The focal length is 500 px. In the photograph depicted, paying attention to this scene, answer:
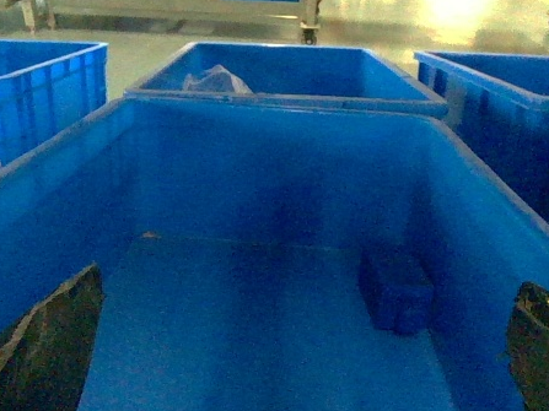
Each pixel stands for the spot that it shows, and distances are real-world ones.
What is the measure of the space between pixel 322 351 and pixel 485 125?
1.345 ft

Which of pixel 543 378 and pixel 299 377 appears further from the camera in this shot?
pixel 299 377

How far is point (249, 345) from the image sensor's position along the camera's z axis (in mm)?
408

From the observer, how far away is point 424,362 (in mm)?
390

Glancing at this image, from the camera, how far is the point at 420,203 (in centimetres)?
46.5

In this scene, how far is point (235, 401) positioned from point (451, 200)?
223 mm

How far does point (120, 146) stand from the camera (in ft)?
1.60

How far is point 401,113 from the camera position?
492 mm

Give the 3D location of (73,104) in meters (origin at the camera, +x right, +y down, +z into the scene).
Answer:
(-0.323, -0.162, 0.787)

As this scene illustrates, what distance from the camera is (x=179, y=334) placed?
0.42 meters

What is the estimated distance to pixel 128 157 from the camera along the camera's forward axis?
19.92 inches

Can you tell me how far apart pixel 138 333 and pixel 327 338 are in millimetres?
157

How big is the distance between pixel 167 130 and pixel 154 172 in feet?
0.16

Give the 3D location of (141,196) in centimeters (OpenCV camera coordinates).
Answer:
(-14.2, -0.9, 53.1)

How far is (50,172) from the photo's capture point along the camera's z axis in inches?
13.72

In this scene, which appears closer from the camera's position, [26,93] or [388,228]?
[388,228]

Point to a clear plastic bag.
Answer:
(216, 80)

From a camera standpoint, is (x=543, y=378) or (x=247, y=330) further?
(x=247, y=330)
